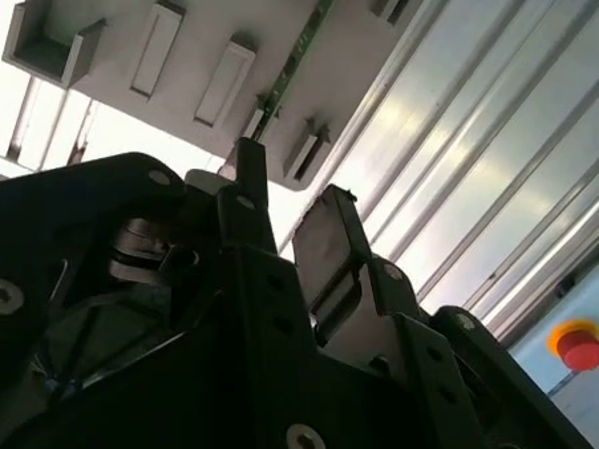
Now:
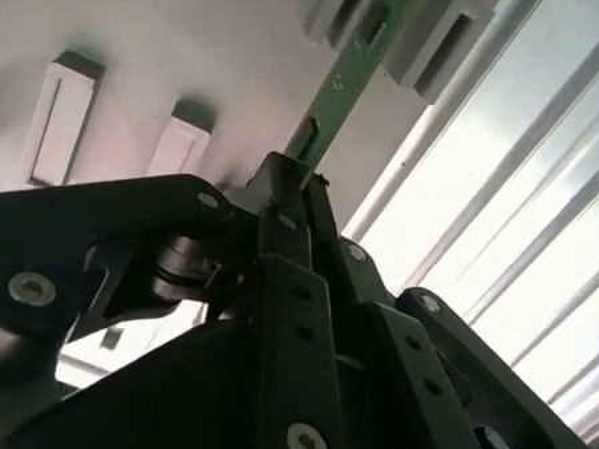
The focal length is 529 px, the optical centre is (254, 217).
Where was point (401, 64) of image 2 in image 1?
[379, 4]
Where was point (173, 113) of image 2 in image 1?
[231, 39]
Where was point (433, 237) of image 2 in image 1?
[407, 137]
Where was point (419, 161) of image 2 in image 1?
[395, 79]
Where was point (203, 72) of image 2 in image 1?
[251, 13]
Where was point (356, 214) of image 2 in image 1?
[352, 119]
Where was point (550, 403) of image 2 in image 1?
[499, 277]
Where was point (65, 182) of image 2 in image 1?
[153, 91]
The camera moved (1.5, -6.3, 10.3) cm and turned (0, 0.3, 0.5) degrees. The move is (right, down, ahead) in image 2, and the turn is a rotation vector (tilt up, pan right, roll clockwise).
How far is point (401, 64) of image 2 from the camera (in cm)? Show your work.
Match in image 1: (379, 4)
Lens distortion: small
Corrected for the turn = (379, 4) rotated by (0, -0.3, -0.5) degrees = (374, 3)
Disparity in y = 3 - 64 = -61 px
Pixels from centre = 3 - 217 = -214 px
Depth = (focal length * move down - pixels from centre * move ahead) / disparity = (529 * (-6.3) - (-214) * 10.3) / (-61) = (-3332.7 - (-2204.2)) / (-61) = -1128.5 / (-61) = 18.5 cm
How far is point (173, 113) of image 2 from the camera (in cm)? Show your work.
Match in image 1: (231, 39)
Lens distortion: small
Corrected for the turn = (231, 39) rotated by (0, -0.3, -0.5) degrees = (227, 39)
Disparity in y = 39 - 113 = -74 px
Pixels from centre = 39 - 217 = -178 px
Depth = (focal length * move down - pixels from centre * move ahead) / disparity = (529 * (-6.3) - (-178) * 10.3) / (-74) = (-3332.7 - (-1833.4)) / (-74) = -1499.3 / (-74) = 20.3 cm
